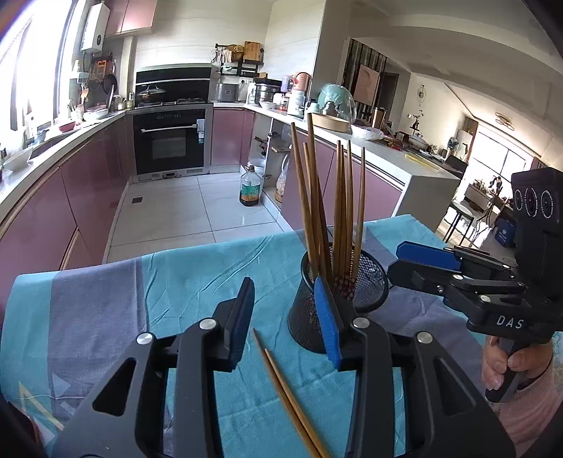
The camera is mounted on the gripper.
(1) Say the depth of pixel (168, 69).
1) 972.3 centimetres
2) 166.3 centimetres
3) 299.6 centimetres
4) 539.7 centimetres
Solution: 2
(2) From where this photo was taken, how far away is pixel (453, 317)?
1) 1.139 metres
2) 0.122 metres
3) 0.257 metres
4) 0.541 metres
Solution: 3
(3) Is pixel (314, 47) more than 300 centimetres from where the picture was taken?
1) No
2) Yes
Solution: 1
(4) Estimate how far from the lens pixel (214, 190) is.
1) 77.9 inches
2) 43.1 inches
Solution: 1
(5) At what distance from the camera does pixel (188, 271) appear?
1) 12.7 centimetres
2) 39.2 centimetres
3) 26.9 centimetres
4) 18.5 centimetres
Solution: 3
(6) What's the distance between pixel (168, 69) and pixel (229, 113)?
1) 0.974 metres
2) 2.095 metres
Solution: 1
